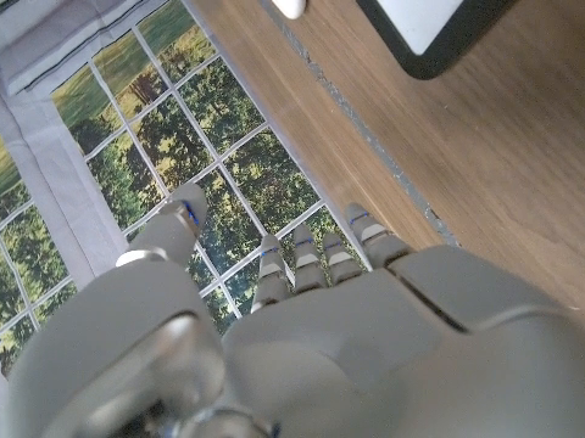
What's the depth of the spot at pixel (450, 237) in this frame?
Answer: Seen from the camera, the spot at pixel (450, 237) lies at a depth of 25.9 centimeters.
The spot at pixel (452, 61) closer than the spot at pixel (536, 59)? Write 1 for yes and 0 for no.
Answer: 0
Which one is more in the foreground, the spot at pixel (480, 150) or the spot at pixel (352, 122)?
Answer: Of the spot at pixel (480, 150) and the spot at pixel (352, 122), the one in front from the camera's view is the spot at pixel (480, 150).
